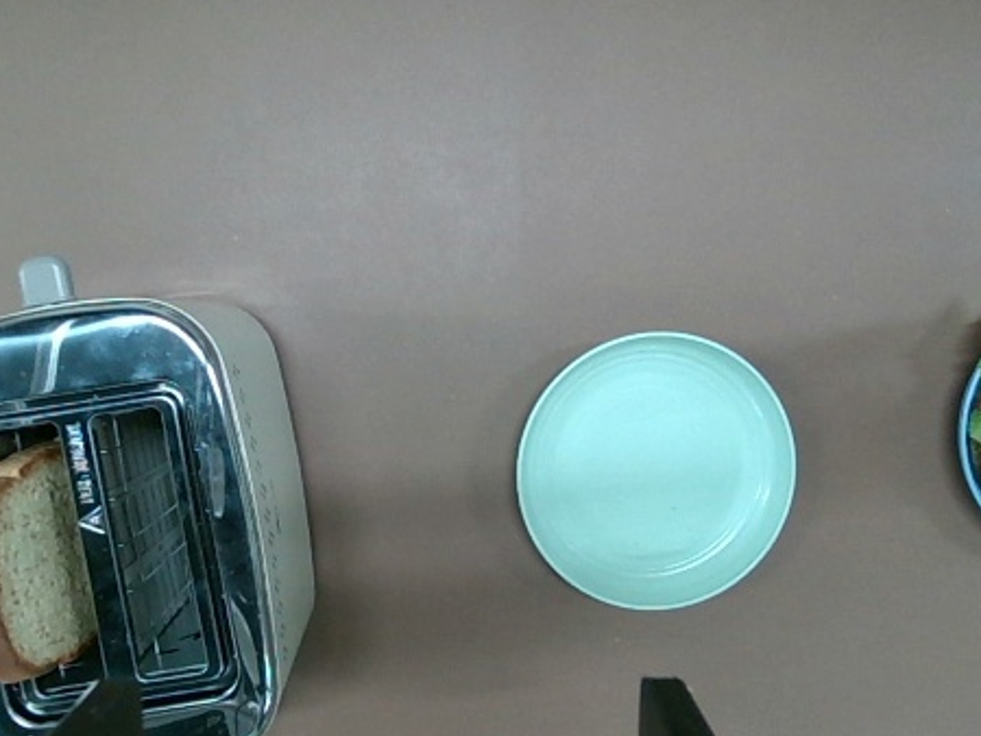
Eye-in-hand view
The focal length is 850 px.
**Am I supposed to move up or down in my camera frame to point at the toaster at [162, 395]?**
Move up in the image.

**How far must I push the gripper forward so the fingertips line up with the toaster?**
Around 25.5cm forward.

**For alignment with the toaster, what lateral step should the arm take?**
Estimate: 13.1cm left.

